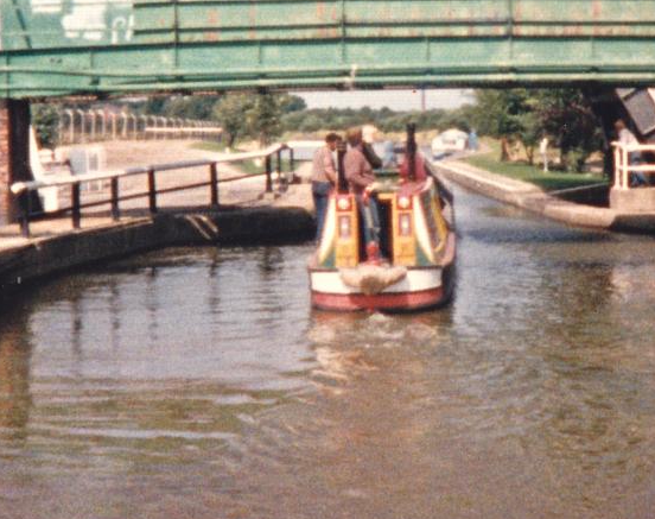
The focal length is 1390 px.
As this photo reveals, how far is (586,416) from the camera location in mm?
10904

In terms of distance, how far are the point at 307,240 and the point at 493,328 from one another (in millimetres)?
13287

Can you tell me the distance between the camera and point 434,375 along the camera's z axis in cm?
1273

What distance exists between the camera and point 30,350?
14653 millimetres

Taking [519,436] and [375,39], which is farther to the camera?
[375,39]

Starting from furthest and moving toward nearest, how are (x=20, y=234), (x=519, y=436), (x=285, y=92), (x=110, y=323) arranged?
(x=285, y=92) > (x=20, y=234) > (x=110, y=323) > (x=519, y=436)

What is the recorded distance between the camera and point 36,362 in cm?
1389

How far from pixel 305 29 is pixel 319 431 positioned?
1446 cm

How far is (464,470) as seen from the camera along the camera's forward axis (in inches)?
362

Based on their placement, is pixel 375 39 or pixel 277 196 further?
pixel 277 196

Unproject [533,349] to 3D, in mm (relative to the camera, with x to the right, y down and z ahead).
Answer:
(2104, 921, 14205)

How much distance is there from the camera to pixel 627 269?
2199 centimetres

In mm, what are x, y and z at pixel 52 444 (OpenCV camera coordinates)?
(-2001, 1348, 10170)

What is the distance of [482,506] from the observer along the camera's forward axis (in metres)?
8.33

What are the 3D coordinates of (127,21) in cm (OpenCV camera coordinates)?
(-348, -413, 2417)

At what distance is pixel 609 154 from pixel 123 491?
2988 cm

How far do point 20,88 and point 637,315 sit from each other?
1207 cm

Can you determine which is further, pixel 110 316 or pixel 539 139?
pixel 539 139

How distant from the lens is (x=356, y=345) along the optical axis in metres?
14.5

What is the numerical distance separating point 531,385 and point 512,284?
7794 mm

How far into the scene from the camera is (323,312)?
16.9m

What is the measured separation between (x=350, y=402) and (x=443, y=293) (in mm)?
5705

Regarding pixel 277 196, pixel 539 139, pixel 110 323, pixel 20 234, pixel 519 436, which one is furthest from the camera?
pixel 539 139
